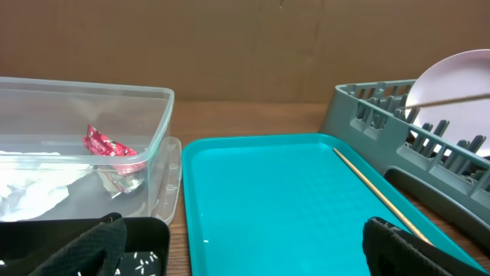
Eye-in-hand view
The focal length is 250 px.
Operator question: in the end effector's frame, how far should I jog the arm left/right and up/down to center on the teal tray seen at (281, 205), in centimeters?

right: 4.7 centimeters and down: 15.4 centimeters

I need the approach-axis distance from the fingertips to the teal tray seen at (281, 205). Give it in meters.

0.188 meters

